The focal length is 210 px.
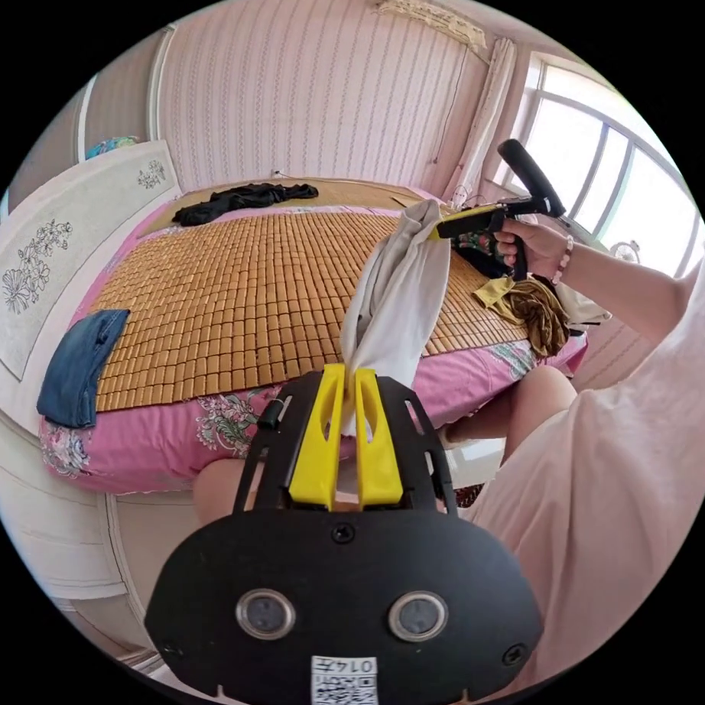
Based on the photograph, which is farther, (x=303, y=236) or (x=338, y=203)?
(x=338, y=203)

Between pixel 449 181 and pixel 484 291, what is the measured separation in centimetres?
202.2

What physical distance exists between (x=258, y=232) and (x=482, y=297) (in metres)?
0.810

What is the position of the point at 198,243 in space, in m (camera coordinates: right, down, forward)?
(-0.565, -0.411, 0.617)

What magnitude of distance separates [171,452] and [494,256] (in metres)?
1.138

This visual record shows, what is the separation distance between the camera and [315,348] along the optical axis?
0.400 m

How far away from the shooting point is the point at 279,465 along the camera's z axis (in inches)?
2.57

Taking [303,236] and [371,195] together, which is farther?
[371,195]

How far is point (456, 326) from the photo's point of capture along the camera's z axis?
51.1 cm

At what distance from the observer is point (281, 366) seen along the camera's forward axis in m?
0.364

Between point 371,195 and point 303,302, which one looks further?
point 371,195

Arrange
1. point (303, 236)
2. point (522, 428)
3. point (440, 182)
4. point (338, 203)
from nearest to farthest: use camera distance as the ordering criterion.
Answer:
point (522, 428)
point (303, 236)
point (338, 203)
point (440, 182)

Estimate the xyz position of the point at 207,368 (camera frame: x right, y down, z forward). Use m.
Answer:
(-0.261, 0.027, 0.336)

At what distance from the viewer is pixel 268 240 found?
0.645 meters

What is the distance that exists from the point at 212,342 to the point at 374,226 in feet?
2.573

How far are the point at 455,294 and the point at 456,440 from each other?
590 mm

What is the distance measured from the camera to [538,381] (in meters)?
0.411

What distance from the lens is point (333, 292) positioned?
0.509 meters

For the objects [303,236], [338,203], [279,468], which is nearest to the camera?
[279,468]

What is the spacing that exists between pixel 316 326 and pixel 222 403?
0.233 meters

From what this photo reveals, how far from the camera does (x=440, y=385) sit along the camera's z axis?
1.317ft

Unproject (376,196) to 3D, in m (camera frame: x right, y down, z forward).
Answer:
(0.160, -1.041, 1.225)

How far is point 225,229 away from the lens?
691mm
